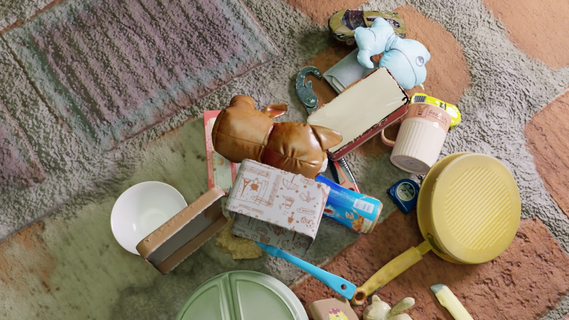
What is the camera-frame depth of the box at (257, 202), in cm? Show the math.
Edges: (141, 240), (326, 202)
Actual size across the view ≈ 27.3 cm
Size in pixels = sqrt((326 - 141)^2 + (240 - 202)^2) = 189 px
Focal length ≈ 490 px
Distance = focal length * actual size / size in pixels = 490 * 27.3 / 189 = 70.8 cm
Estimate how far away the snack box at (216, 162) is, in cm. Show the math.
Edges: (219, 110), (225, 191)
Actual size across the view ≈ 14.2 cm
Size in pixels = sqrt((225 - 219)^2 + (191 - 110)^2) = 81 px
Distance = focal length * actual size / size in pixels = 490 * 14.2 / 81 = 85.9 cm
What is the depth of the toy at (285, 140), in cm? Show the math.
Edges: (217, 116), (340, 142)
Actual size across the view ≈ 20.1 cm
Size in pixels = sqrt((340 - 217)^2 + (142 - 116)^2) = 126 px
Distance = focal length * actual size / size in pixels = 490 * 20.1 / 126 = 78.2 cm
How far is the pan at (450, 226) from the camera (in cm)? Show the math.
Edges: (455, 153), (361, 305)
Actual size across the view ≈ 30.7 cm
Size in pixels = sqrt((455 - 361)^2 + (305 - 153)^2) = 179 px
Distance = focal length * actual size / size in pixels = 490 * 30.7 / 179 = 84.0 cm
